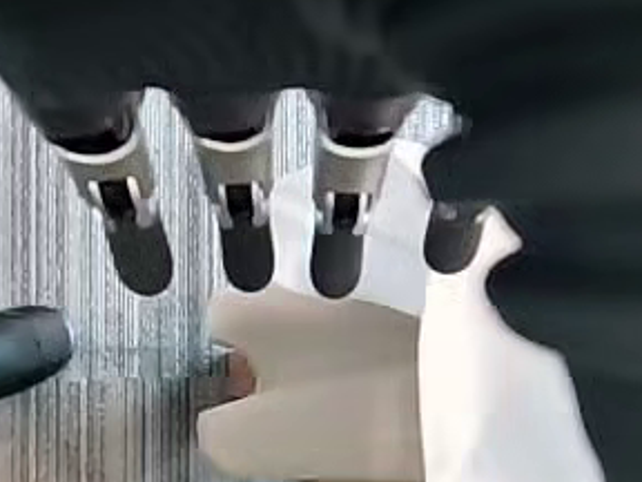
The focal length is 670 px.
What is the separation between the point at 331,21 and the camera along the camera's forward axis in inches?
2.97

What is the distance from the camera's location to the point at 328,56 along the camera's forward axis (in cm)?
8.4

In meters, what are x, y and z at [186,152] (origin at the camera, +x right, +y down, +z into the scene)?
(-0.124, -0.079, 0.620)

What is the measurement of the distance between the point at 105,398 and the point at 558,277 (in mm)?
568

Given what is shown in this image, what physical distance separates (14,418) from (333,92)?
55.6 centimetres

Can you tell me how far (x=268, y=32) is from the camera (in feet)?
0.261

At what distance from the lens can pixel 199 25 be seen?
0.261ft

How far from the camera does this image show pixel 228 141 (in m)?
0.143

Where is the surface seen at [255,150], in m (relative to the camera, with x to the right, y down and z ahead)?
(-0.015, -0.019, 0.149)

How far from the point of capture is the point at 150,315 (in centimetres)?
59.7

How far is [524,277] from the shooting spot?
0.072m

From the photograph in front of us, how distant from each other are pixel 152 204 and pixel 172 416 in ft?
1.581

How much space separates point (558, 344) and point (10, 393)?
0.560 m

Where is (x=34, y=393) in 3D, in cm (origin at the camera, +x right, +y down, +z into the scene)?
(-25.0, 13.2, 55.8)

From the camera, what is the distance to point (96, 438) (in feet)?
1.869

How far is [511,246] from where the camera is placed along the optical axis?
215 millimetres

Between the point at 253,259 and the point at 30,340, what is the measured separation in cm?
42.4
